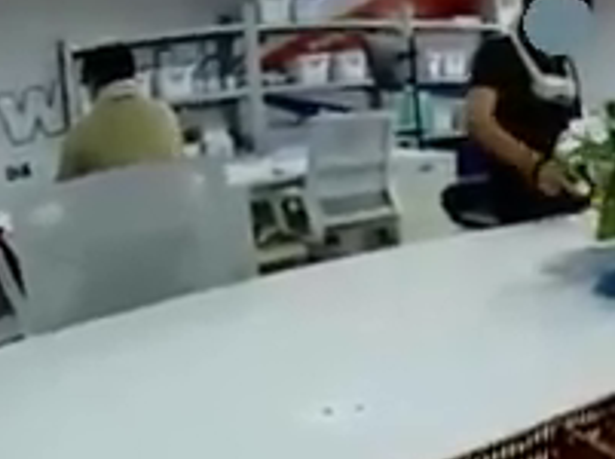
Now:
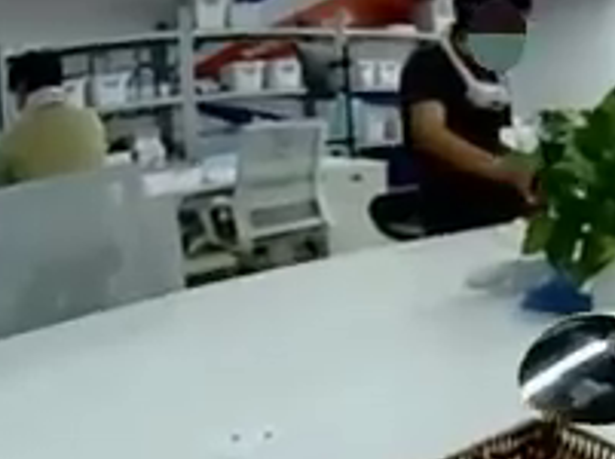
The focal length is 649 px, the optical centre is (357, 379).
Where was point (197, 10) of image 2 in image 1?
[261, 4]
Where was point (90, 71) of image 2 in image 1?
[155, 65]
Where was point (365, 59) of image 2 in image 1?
[432, 51]
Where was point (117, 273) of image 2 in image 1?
[193, 261]
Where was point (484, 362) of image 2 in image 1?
[560, 343]
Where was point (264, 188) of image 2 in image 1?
[335, 178]
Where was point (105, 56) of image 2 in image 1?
[170, 50]
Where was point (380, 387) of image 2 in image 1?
[463, 364]
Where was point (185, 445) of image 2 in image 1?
[277, 417]
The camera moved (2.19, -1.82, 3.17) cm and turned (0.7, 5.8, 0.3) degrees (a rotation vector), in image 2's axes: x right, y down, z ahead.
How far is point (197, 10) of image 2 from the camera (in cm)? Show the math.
In image 1: (261, 4)
Lens distortion: too large to triangulate
Estimated depth ≈ 414.1 cm
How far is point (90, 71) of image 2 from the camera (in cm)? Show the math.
In image 1: (155, 65)
Lens distortion: too large to triangulate
Estimated depth ≈ 399.3 cm
